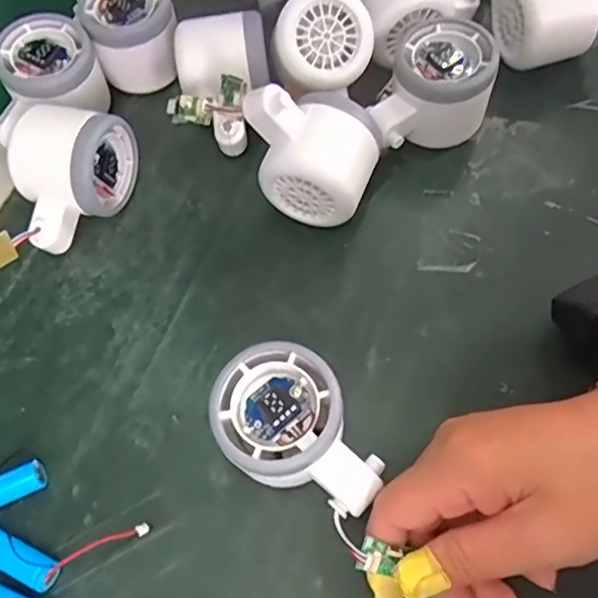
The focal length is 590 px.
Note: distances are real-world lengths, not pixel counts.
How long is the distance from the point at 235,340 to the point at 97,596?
0.142 metres

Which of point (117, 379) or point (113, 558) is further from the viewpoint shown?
point (117, 379)

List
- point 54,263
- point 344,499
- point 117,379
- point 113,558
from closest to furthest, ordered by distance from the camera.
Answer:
point 344,499 < point 113,558 < point 117,379 < point 54,263

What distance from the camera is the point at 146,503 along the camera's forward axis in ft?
0.963

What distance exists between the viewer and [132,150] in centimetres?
36.5

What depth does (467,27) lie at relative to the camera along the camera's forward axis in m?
0.342

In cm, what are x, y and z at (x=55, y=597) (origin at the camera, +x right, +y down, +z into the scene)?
(-11.5, 14.1, 27.6)

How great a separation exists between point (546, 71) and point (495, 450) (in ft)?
0.899

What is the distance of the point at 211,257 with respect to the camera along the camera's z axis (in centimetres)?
35.0

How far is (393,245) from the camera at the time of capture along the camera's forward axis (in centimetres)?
34.7

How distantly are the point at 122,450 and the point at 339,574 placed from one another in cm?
12.6

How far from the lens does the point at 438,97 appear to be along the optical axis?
33.1cm

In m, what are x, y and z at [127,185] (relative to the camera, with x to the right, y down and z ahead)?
(-0.108, -0.071, 0.367)

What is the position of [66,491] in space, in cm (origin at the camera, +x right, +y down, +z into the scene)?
(-11.9, 9.8, 29.9)

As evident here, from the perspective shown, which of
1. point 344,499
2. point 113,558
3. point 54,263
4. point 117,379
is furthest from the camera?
point 54,263

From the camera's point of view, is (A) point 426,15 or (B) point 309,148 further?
(A) point 426,15

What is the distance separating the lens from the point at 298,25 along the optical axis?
338 millimetres

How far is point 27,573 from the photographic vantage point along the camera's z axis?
276mm

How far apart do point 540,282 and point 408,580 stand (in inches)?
6.89

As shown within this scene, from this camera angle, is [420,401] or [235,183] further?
[235,183]

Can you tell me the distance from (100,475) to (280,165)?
0.188 metres

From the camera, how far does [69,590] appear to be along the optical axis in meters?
0.278

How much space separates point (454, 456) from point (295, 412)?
7.0 cm
